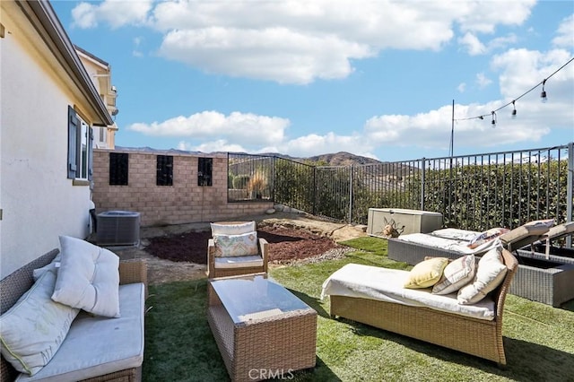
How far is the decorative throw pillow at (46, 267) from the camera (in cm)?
251.5
